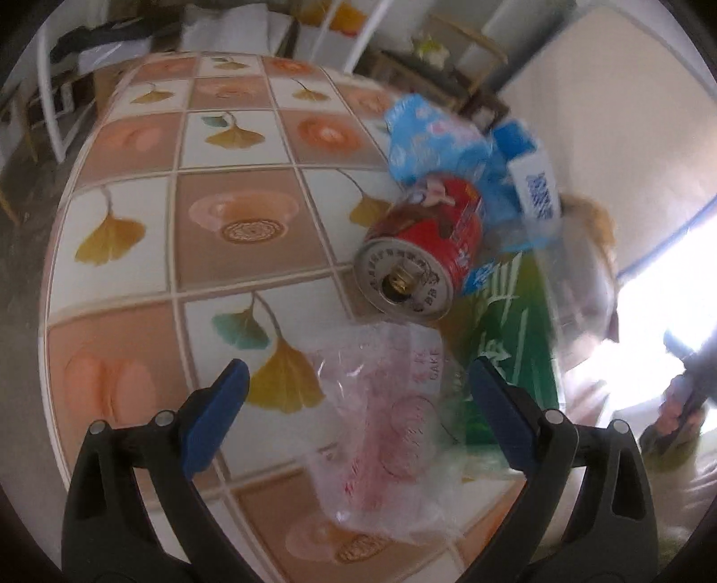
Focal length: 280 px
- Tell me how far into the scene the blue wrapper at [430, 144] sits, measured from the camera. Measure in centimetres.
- Approximately 20.3cm
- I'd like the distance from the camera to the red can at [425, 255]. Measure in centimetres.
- Approximately 14.3cm
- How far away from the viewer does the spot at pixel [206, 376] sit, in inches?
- Approximately 5.0in
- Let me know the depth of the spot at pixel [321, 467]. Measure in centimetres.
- Approximately 12.7cm
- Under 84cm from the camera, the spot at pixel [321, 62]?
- No
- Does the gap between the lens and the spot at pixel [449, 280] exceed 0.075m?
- Yes
